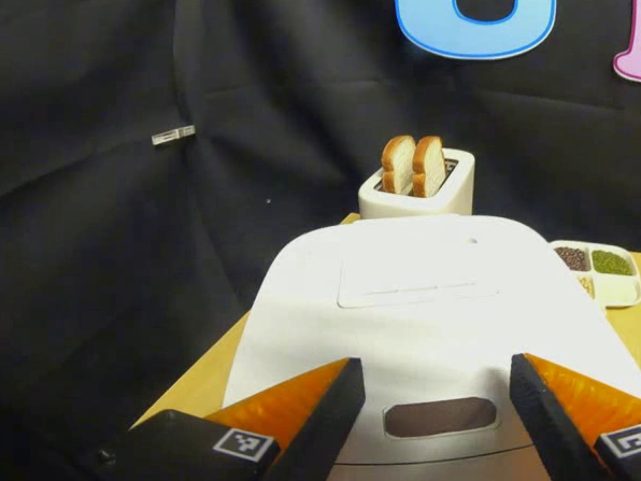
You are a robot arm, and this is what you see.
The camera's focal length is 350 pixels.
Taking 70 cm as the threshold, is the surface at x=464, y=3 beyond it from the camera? no
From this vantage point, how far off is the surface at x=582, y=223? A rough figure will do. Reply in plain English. Roughly 50 cm.
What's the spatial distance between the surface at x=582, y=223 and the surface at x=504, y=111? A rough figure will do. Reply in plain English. Straight line: 28 cm.
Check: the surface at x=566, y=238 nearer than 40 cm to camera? no
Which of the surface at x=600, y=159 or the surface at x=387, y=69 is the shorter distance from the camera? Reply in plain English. The surface at x=600, y=159 is closer to the camera.
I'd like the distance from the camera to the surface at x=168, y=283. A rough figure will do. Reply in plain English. 80 cm or so.
